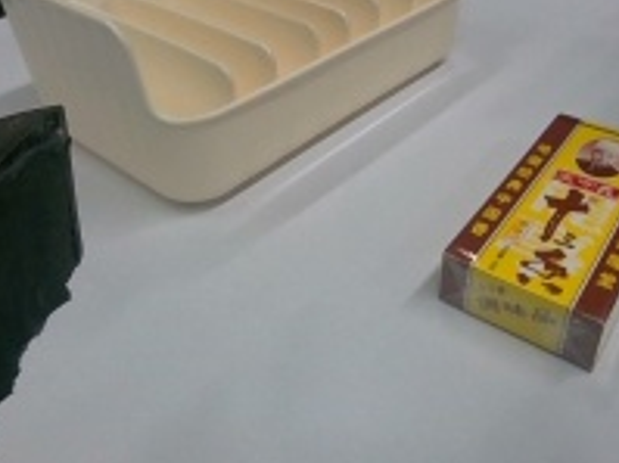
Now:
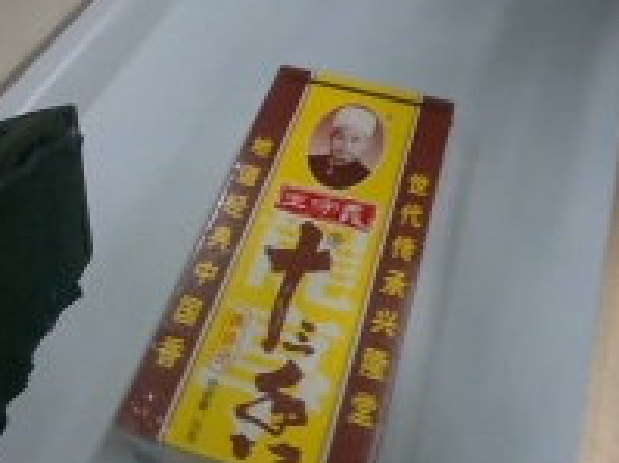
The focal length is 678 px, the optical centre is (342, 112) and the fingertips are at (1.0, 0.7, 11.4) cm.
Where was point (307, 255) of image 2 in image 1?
[572, 204]
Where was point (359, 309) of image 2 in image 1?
[607, 235]
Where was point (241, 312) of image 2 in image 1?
[526, 220]
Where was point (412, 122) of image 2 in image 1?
out of view
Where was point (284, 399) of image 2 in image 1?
[553, 264]
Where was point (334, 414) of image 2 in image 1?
[586, 278]
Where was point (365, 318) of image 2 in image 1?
[611, 240]
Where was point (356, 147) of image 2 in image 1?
[611, 160]
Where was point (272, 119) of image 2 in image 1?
[552, 137]
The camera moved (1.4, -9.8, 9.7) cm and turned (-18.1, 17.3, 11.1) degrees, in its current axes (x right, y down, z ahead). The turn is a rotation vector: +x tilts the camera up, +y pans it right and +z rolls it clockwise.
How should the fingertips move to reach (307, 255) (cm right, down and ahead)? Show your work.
Same point in image 1: (572, 204)
Lens distortion: small
Without the rotation = (572, 204) rotated by (18.1, -17.3, -11.1) degrees = (353, -37)
Parallax in y = -37 - 255 = -292 px
Pixels from centre = -37 - 112 = -149 px
Depth = (focal length * move down - pixels from centre * move ahead) / parallax = (678 * (-9.8) - (-149) * 9.7) / (-292) = (-6644.4 - (-1445.3)) / (-292) = -5199.1 / (-292) = 17.8 cm
Right of the camera = (x - centre x) * depth / focal length = (307 - 342) * 17.8 / 678 = -0.9 cm
Down from the camera = (y - centre y) * depth / focal length = (255 - 112) * 17.8 / 678 = 3.8 cm
Offset = (right, down, depth) - fingertips = (-0.9, 3.8, 17.8) - (1.0, 0.7, 11.4) = (-1.9, 3.1, 6.4) cm
Between the fingers? no
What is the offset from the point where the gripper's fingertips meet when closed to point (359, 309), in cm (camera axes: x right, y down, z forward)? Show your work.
Same point in image 1: (607, 235)
Lens distortion: small
Without the rotation = (607, 235) rotated by (18.1, -17.3, -11.1) degrees = (387, -13)
Parallax in y = -13 - 309 = -322 px
Pixels from centre = -13 - 112 = -125 px
Depth = (focal length * move down - pixels from centre * move ahead) / parallax = (678 * (-9.8) - (-125) * 9.7) / (-322) = (-6644.4 - (-1212.5)) / (-322) = -5431.9 / (-322) = 16.9 cm
Right of the camera = (x - centre x) * depth / focal length = (359 - 342) * 16.9 / 678 = 0.4 cm
Down from the camera = (y - centre y) * depth / focal length = (309 - 112) * 16.9 / 678 = 4.9 cm
Offset = (right, down, depth) - fingertips = (0.4, 4.9, 16.9) - (1.0, 0.7, 11.4) = (-0.6, 4.2, 5.5) cm
Between the fingers? no
